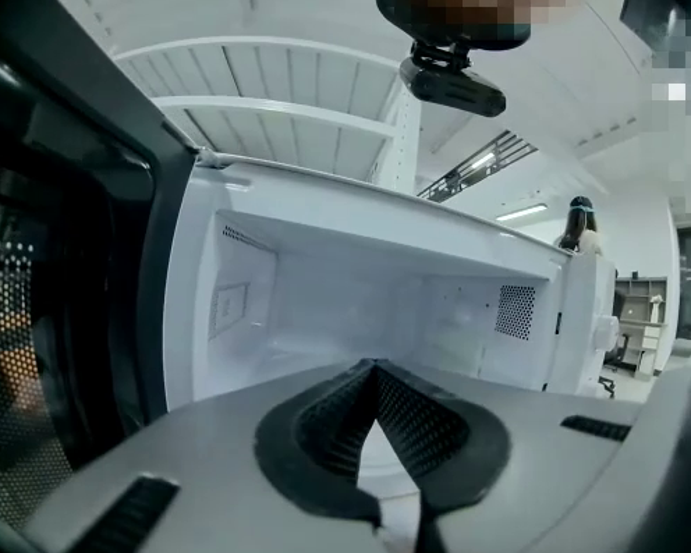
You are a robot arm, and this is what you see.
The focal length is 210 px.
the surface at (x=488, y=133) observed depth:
303.3 cm
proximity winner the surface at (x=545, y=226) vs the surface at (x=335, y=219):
the surface at (x=335, y=219)
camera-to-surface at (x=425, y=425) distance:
6.6 cm
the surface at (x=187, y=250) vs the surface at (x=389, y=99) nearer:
the surface at (x=187, y=250)
